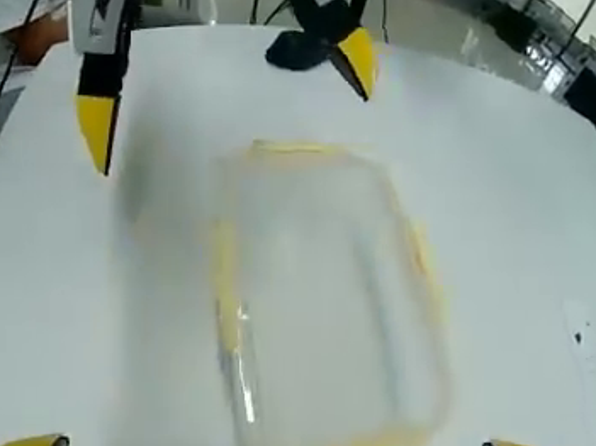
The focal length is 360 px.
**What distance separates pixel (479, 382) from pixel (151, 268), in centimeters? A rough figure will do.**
about 26 centimeters

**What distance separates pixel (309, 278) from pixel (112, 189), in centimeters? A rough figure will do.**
about 18 centimeters

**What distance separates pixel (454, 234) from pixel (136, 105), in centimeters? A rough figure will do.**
about 34 centimeters

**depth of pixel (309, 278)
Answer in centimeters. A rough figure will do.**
about 26 centimeters

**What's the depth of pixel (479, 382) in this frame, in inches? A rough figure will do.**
about 9 inches

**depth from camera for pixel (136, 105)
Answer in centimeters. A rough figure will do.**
about 33 centimeters

